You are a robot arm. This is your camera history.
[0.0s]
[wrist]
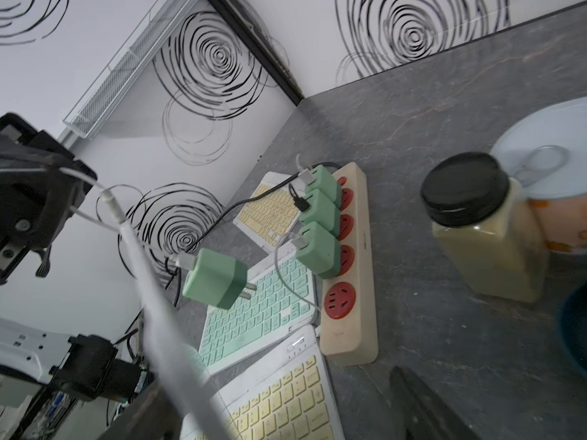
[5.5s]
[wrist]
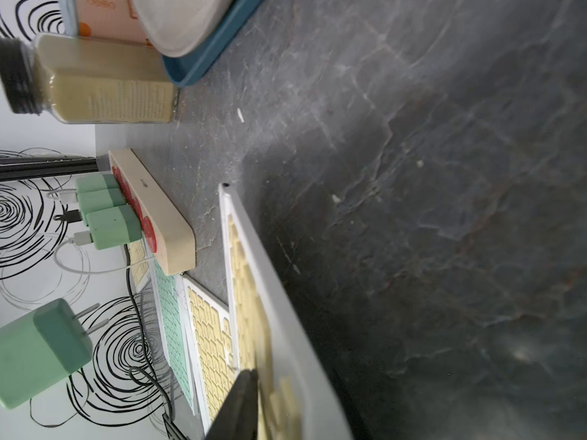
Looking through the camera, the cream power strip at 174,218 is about 0.274 meters away.
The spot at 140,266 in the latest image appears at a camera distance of 0.524 meters.
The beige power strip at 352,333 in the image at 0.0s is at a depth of 0.243 meters.
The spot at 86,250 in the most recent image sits 0.780 meters from the camera.
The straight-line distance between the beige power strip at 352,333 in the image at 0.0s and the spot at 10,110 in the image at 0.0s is 0.835 meters.
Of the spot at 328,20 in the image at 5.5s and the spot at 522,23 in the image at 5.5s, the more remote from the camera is the spot at 328,20 in the image at 5.5s.
